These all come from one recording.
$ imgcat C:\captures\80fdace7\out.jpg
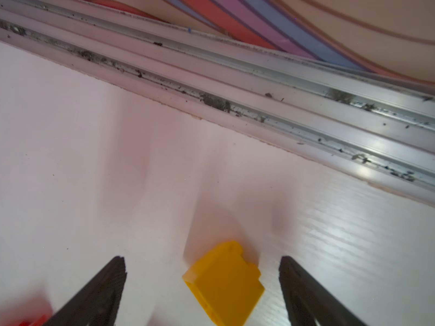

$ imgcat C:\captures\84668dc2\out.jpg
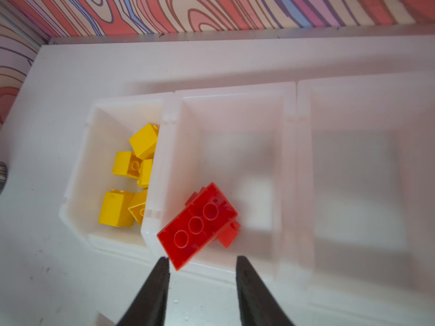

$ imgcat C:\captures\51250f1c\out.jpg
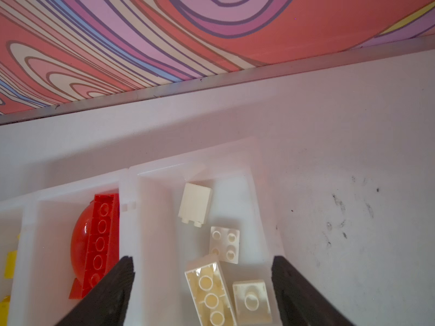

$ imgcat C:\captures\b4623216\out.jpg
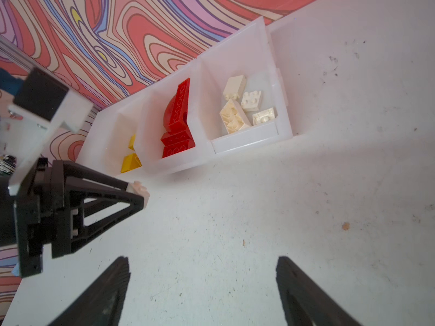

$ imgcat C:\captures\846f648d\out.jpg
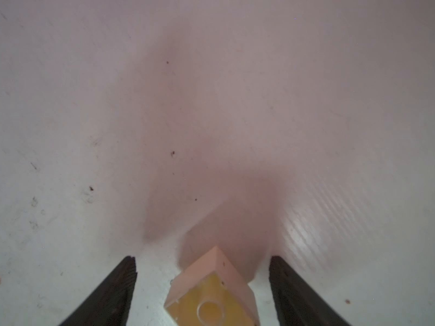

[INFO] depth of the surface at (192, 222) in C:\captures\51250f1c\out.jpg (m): 0.221
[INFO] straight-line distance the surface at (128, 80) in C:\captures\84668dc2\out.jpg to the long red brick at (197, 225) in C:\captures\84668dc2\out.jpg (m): 0.305
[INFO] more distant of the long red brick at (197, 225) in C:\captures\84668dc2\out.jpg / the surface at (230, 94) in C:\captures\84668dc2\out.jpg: surface at (230, 94) in C:\captures\84668dc2\out.jpg
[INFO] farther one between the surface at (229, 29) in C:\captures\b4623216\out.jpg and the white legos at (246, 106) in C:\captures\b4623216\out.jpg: surface at (229, 29) in C:\captures\b4623216\out.jpg
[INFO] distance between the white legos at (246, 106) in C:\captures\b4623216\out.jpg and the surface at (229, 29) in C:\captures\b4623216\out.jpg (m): 0.256
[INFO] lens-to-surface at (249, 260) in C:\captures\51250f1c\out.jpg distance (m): 0.203
